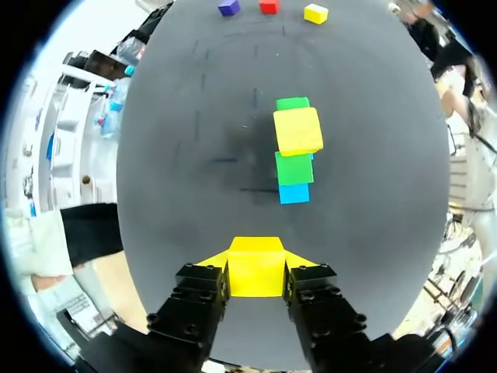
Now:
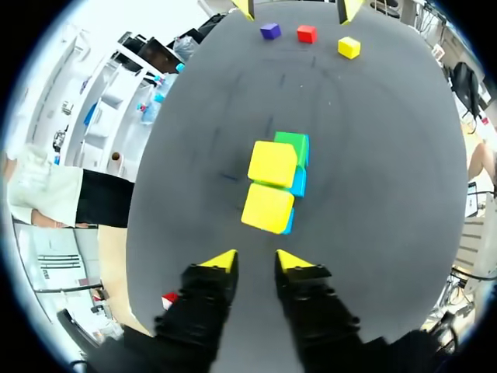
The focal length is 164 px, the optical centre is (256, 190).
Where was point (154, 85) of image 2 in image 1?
[106, 96]
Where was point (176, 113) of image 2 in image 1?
[144, 109]
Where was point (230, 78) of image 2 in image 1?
[196, 59]
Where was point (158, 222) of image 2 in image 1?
[158, 232]
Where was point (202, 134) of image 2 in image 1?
[181, 123]
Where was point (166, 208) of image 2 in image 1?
[162, 214]
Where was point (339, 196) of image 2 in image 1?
[342, 153]
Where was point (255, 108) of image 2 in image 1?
[235, 83]
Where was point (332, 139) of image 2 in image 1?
[322, 100]
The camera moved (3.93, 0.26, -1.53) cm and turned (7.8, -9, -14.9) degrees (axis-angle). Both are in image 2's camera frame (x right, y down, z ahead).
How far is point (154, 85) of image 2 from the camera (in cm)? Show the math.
In image 1: (106, 96)
Lens distortion: too large to triangulate
Depth ~ 105.9 cm
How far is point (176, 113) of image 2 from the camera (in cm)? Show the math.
In image 1: (144, 109)
Lens distortion: too large to triangulate
Depth ~ 29.4 cm
